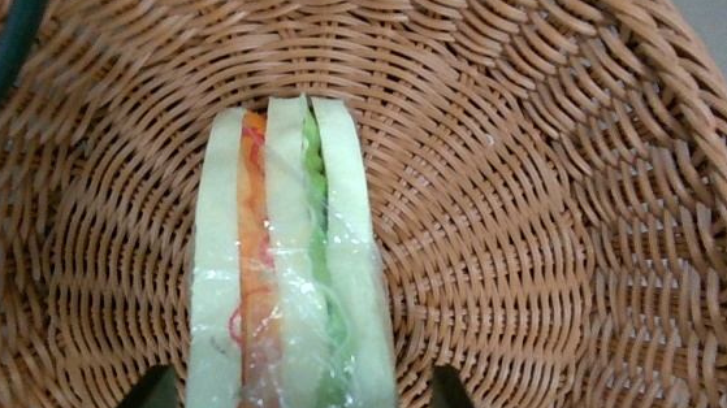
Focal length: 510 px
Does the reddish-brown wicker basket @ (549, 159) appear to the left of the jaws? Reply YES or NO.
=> NO.
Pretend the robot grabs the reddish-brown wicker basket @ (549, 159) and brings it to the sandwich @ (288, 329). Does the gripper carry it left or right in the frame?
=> Left.
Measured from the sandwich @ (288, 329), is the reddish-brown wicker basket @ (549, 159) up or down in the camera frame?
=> Up.
